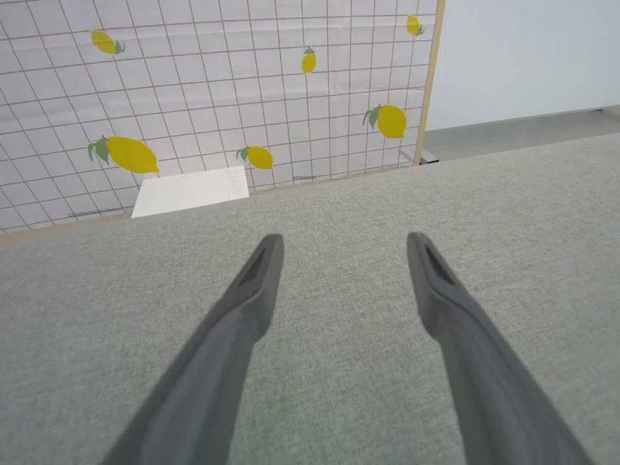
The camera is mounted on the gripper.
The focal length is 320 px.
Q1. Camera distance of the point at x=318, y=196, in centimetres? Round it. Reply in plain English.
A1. The estimated depth of the point at x=318, y=196 from the camera is 25 centimetres.

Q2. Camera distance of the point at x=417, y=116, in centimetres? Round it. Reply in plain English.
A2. The estimated depth of the point at x=417, y=116 from the camera is 76 centimetres.

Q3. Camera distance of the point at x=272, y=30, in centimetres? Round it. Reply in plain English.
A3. The estimated depth of the point at x=272, y=30 from the camera is 57 centimetres.

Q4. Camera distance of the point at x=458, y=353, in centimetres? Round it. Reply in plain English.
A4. The estimated depth of the point at x=458, y=353 from the camera is 7 centimetres.

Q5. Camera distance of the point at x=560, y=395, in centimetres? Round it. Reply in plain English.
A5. The estimated depth of the point at x=560, y=395 from the camera is 11 centimetres.

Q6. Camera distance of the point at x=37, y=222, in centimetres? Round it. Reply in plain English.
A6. The estimated depth of the point at x=37, y=222 from the camera is 70 centimetres.

